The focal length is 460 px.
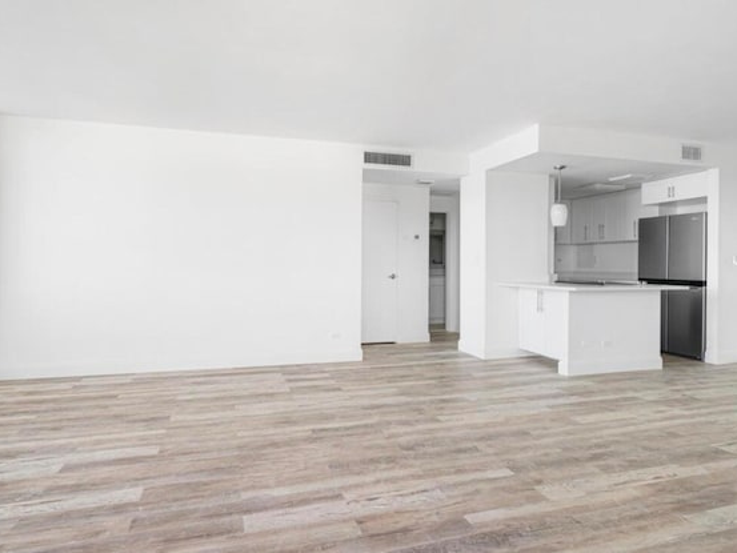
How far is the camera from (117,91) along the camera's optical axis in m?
4.06

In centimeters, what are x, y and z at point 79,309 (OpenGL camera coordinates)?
(-309, -36, -495)

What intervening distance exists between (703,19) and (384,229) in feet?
16.1

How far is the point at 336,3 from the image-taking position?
262 centimetres

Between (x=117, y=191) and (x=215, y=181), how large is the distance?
1022mm

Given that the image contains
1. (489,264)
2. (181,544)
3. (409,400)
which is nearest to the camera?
(181,544)

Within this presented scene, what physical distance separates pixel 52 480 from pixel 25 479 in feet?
0.50

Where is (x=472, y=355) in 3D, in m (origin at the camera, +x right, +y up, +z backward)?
(1.40, -1.06, -6.22)

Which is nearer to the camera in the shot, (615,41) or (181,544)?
(181,544)

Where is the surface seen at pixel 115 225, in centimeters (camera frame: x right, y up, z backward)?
(-277, 55, -507)

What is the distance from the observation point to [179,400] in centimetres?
405

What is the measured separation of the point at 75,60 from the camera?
345 centimetres

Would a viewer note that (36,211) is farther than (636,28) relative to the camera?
Yes

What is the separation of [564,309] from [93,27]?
4911mm

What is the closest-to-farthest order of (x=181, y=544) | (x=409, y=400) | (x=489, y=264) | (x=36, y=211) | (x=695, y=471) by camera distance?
1. (x=181, y=544)
2. (x=695, y=471)
3. (x=409, y=400)
4. (x=36, y=211)
5. (x=489, y=264)

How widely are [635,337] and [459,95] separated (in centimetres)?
349

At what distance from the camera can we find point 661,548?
75.2 inches

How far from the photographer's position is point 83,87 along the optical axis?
397 centimetres

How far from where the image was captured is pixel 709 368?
5.52 meters

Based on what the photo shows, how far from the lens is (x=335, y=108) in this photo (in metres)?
4.44

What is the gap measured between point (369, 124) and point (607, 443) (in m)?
3.66

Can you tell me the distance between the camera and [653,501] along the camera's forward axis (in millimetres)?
2302
